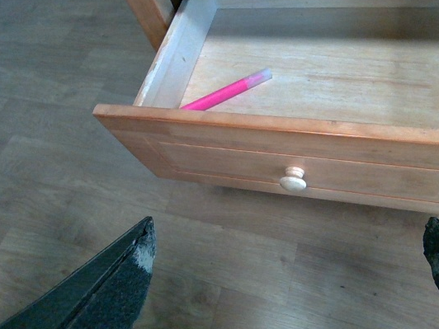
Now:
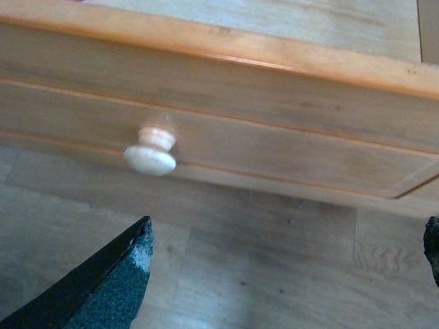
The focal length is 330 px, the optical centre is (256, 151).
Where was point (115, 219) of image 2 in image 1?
[241, 237]
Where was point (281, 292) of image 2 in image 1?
[375, 294]
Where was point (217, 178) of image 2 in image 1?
[325, 194]
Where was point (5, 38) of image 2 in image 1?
[239, 133]
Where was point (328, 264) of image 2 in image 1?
[416, 272]
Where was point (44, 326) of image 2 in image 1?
on the gripper
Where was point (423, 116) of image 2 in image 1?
[434, 152]
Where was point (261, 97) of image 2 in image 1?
[351, 149]
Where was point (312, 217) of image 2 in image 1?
[397, 233]
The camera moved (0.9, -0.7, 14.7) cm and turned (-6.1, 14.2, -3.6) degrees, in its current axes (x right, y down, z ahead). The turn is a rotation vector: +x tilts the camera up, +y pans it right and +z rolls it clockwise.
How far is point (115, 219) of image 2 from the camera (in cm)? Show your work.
Same point in image 1: (241, 237)
Lens distortion: small
Without the rotation = (241, 237) rotated by (6.1, -14.2, 3.6) degrees = (153, 199)
Disparity in x = 153 − 115 = 38 px
Pixels from centre = 153 − 256 = -103 px
Depth = (focal length × move right − pixels from centre × move ahead) ÷ disparity = (330 × 0.9 − (-103) × 14.7) ÷ 38 = (297 − (-1514.1)) ÷ 38 = 1811.1 ÷ 38 = 47.7 cm
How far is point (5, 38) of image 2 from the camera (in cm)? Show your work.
Same point in image 1: (239, 133)
Lens distortion: small
Without the rotation = (239, 133) rotated by (6.1, -14.2, 3.6) degrees = (156, 92)
Disparity in x = 156 − 5 = 151 px
Pixels from centre = 156 − 256 = -100 px
Depth = (focal length × move right − pixels from centre × move ahead) ÷ disparity = (330 × 0.9 − (-100) × 14.7) ÷ 151 = (297 − (-1470)) ÷ 151 = 1767 ÷ 151 = 11.7 cm
